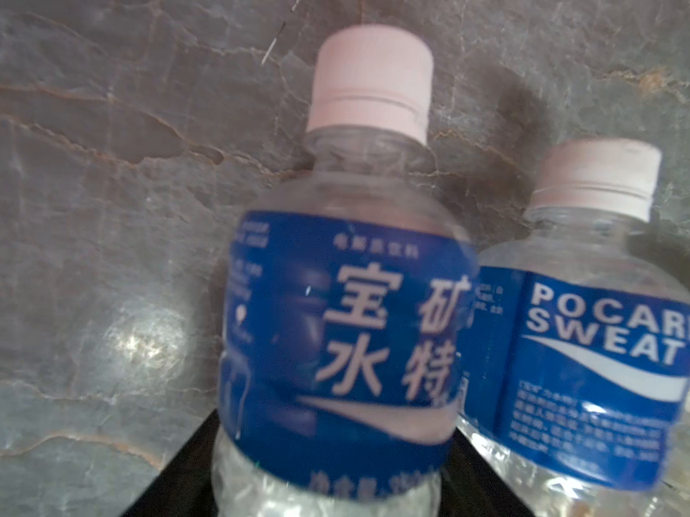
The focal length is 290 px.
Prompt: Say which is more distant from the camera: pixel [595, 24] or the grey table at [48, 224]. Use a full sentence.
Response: Between pixel [595, 24] and the grey table at [48, 224], the greater distance from the camera belongs to pixel [595, 24].

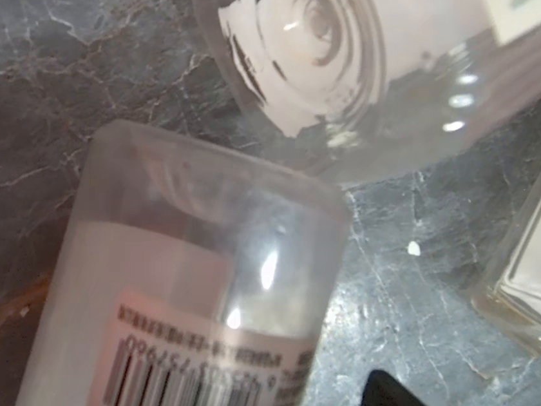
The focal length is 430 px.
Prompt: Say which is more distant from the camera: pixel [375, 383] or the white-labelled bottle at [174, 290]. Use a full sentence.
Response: Between pixel [375, 383] and the white-labelled bottle at [174, 290], the greater distance from the camera belongs to pixel [375, 383].

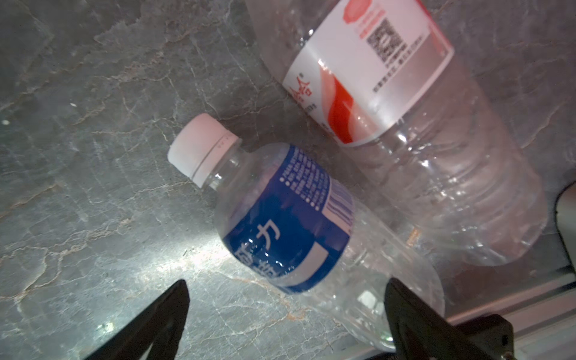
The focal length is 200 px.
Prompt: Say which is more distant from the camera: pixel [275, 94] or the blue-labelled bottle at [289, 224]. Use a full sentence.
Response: Between pixel [275, 94] and the blue-labelled bottle at [289, 224], the greater distance from the camera belongs to pixel [275, 94].

